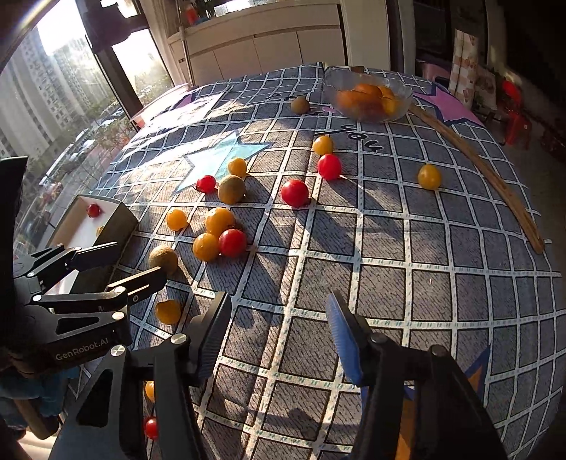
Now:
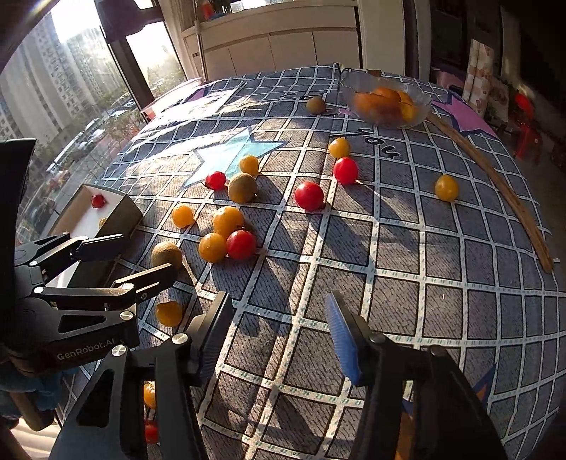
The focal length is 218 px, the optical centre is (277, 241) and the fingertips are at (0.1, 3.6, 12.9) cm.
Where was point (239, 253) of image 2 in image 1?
[231, 251]
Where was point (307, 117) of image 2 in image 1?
[292, 117]
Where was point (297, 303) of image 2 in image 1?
[288, 294]
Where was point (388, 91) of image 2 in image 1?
[370, 87]
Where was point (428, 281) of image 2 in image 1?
[414, 267]
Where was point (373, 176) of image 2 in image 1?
[356, 170]
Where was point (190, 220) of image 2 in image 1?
[183, 224]
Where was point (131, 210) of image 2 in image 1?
[126, 217]
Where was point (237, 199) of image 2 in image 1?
[227, 200]
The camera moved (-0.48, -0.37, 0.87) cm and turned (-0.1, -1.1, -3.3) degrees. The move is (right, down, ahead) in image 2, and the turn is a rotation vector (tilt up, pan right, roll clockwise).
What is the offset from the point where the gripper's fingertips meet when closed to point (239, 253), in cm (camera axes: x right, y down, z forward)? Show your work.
In image 1: (231, 251)
Lens distortion: small
Corrected for the turn = (231, 251) rotated by (0.1, 1.1, 3.3) degrees = (235, 248)
Disparity in y = 248 - 253 = -5 px, too small to triangulate
Depth ≈ 15.0 cm
Right of the camera = (x - centre x) × depth / focal length = (239 - 277) × 15.0 / 218 = -2.6 cm
Down from the camera = (y - centre y) × depth / focal length = (253 - 241) × 15.0 / 218 = 0.8 cm
Offset = (right, down, depth) - fingertips = (-2.6, 0.8, 15.0) - (0.1, 3.6, 12.9) = (-2.7, -2.8, 2.1) cm
Is that point where the fingertips would close? no
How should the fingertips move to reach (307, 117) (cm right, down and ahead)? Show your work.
In image 1: (292, 117)
Lens distortion: too large to triangulate
Depth ≈ 26.6 cm
Right of the camera ≈ 4.2 cm
Down from the camera ≈ -17.3 cm
Offset = (right, down, depth) - fingertips = (4.2, -17.3, 26.6) - (0.1, 3.6, 12.9) = (4.1, -20.9, 13.7) cm
Is that point where the fingertips would close? no
